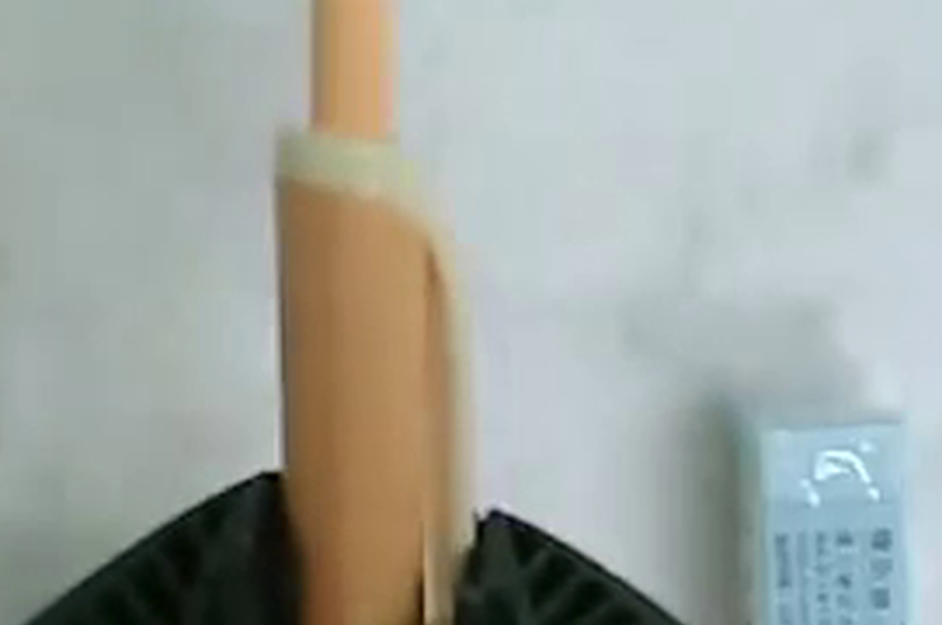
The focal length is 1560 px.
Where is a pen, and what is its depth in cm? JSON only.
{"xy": [349, 269], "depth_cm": 12.1}
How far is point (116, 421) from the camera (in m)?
0.185
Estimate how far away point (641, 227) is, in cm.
18.4
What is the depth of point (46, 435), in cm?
18.6
